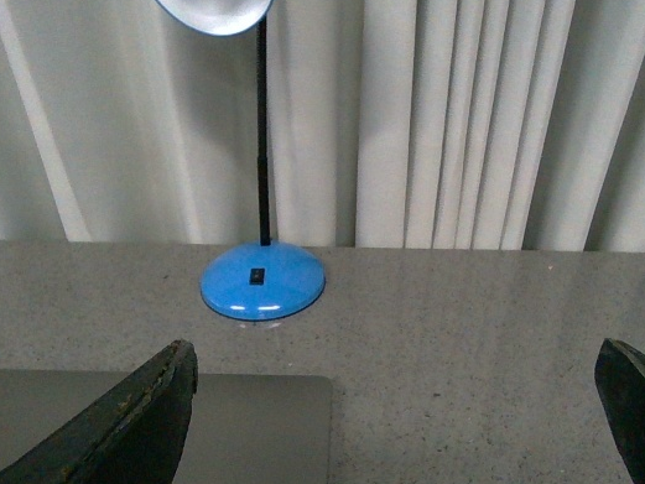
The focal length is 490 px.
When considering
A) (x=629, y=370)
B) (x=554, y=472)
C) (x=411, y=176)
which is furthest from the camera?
(x=411, y=176)

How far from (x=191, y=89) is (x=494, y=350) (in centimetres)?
42.2

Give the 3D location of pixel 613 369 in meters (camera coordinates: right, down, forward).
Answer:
(0.057, 0.025, 0.093)

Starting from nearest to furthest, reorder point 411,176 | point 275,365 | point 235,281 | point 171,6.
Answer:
point 171,6, point 275,365, point 235,281, point 411,176

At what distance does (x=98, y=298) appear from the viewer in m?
0.551

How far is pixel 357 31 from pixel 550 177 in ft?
0.978

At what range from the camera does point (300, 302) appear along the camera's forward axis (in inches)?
20.69

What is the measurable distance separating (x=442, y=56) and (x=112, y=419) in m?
0.495

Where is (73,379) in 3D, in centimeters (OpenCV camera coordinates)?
(-21.7, 12.0, 43.7)

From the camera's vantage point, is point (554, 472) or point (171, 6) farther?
point (171, 6)

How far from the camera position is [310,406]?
0.408 metres

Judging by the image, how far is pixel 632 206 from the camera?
59.6 cm

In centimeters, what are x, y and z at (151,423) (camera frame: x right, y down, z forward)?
(-2.8, 2.9, 8.0)

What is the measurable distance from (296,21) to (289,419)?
373mm

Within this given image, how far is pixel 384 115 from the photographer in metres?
0.536

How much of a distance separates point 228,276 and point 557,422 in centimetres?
35.2

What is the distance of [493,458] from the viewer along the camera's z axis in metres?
0.367

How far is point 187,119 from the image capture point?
561mm

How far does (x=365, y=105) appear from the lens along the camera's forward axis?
1.787ft

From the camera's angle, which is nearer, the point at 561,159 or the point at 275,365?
the point at 275,365

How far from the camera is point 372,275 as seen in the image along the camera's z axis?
582mm

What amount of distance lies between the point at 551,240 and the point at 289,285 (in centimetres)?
35.5
